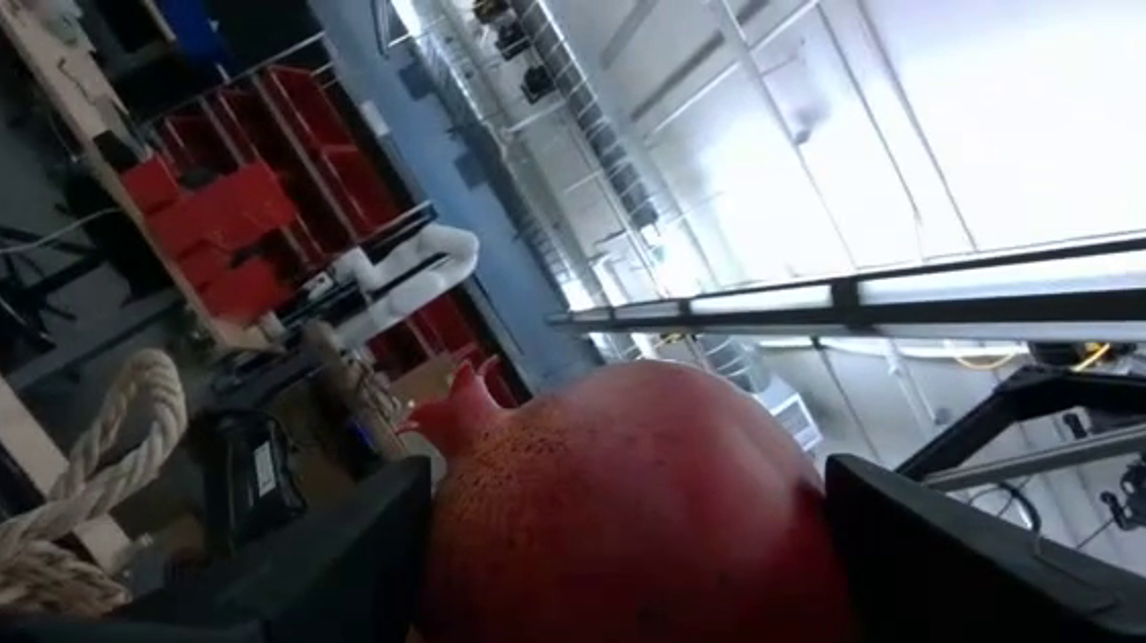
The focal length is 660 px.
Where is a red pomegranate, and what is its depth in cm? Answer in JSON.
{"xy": [636, 611], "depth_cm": 8.1}
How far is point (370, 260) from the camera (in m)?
2.354
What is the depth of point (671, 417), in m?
0.092
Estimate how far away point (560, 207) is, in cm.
434.2
